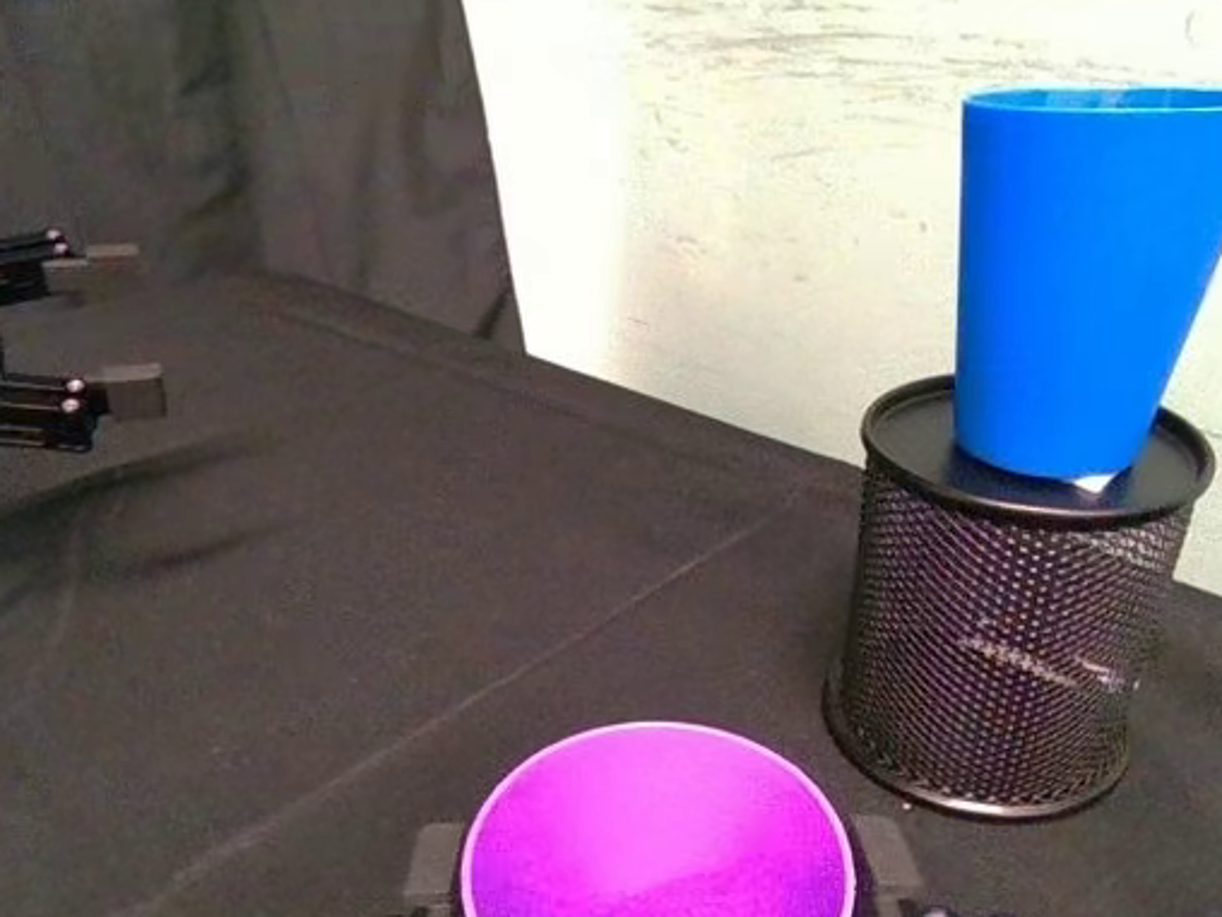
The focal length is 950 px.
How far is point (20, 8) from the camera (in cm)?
65.5
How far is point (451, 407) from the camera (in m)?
0.53
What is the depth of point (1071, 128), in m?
0.18
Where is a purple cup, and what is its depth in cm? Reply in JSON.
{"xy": [662, 879], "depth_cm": 17.2}
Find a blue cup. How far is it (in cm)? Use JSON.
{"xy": [1105, 196], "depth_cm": 18.8}
